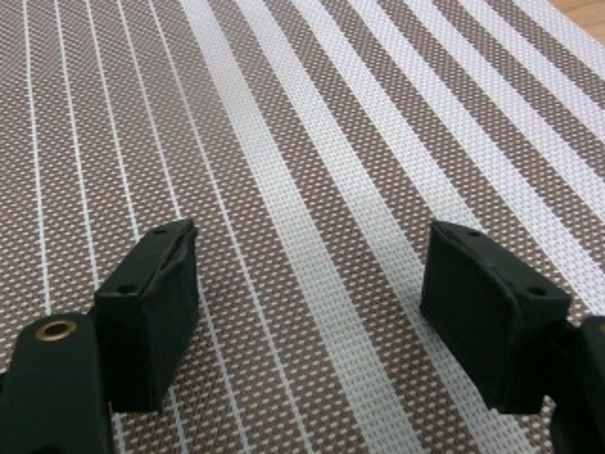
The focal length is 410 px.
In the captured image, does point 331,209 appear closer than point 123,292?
No

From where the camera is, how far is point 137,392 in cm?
6.6

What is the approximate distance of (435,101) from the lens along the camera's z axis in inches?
5.85

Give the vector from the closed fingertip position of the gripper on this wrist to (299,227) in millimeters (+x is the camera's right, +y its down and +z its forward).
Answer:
(-2, -8, 4)

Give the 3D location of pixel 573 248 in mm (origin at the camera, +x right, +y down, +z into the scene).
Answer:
(76, 6, 120)

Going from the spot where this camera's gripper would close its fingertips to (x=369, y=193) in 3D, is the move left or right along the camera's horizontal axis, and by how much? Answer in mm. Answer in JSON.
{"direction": "right", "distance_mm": 19}

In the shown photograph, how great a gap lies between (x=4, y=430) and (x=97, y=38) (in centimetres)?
15.8

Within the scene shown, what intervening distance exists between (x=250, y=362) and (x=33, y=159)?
3.76 inches

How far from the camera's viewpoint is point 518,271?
0.07 metres

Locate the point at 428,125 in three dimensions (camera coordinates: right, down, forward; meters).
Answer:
(0.042, -0.034, 0.142)

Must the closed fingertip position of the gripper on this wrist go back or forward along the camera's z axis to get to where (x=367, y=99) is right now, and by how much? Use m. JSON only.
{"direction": "forward", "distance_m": 0.033}

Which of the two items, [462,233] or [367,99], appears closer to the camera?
[462,233]

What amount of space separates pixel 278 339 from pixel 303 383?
0.01 metres

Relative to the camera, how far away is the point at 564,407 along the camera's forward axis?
0.07 meters

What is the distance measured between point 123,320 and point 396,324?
67mm

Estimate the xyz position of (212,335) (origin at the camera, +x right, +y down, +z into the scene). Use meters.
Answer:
(-0.022, 0.027, 0.101)

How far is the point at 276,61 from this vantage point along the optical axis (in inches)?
6.05

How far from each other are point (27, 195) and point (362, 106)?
11.2 centimetres

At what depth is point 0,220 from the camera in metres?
0.11

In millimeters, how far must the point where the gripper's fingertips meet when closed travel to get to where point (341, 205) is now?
20

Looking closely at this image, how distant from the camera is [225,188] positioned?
0.405 ft

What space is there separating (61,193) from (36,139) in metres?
0.03

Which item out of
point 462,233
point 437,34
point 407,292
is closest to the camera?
point 462,233

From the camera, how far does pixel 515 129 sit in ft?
0.47

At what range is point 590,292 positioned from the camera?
11.3cm

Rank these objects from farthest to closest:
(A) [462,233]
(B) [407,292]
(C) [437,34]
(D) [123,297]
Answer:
(C) [437,34], (B) [407,292], (A) [462,233], (D) [123,297]
